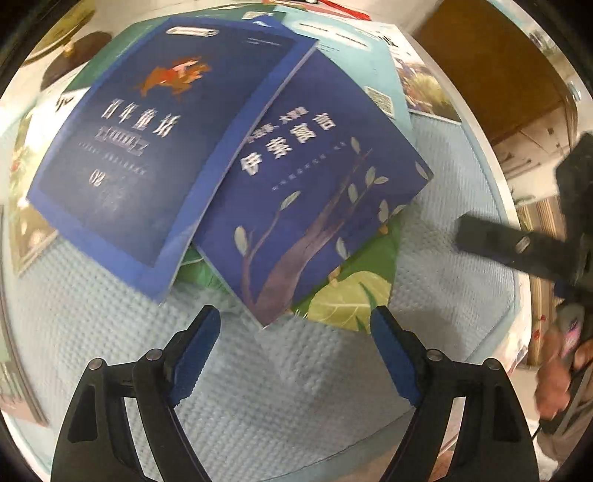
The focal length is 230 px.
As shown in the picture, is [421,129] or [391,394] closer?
[391,394]

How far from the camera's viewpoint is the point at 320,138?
0.129 m

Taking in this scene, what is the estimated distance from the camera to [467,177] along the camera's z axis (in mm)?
185

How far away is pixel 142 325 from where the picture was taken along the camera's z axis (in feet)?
0.328

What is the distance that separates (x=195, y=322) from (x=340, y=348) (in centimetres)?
8.5

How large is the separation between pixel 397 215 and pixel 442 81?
294 mm

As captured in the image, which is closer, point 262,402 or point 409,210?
point 262,402

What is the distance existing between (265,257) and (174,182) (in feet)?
0.208

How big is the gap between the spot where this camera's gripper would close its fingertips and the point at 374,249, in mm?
61

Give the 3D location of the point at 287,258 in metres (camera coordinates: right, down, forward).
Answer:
(-0.003, 0.006, 0.119)

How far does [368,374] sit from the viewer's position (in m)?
0.126

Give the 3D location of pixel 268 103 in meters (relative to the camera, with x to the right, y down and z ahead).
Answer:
(-0.015, -0.088, 0.121)

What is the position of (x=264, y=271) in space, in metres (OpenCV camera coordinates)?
(-0.014, 0.013, 0.116)

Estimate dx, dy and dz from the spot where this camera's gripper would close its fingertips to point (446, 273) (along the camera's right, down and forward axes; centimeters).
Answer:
(12.3, -1.3, 2.1)

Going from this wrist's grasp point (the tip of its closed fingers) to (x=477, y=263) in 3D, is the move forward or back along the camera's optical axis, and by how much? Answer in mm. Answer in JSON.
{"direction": "forward", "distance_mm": 35}

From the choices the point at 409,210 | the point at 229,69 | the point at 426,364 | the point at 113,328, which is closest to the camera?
the point at 426,364

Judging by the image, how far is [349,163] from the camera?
13.1 centimetres

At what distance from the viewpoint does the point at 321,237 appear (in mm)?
124

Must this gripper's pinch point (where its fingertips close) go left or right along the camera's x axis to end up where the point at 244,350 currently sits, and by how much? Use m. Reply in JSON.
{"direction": "left", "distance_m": 0.026}

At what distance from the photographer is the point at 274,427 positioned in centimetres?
10.5

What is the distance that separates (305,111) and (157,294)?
0.137 meters

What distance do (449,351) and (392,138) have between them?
6.87 inches

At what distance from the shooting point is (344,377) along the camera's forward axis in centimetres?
12.2

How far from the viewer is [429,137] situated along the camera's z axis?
17.7cm

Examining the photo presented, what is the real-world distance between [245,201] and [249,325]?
6.6 centimetres

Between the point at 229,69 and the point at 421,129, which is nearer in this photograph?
the point at 229,69

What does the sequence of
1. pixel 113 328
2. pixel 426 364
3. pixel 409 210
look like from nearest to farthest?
pixel 426 364 < pixel 113 328 < pixel 409 210
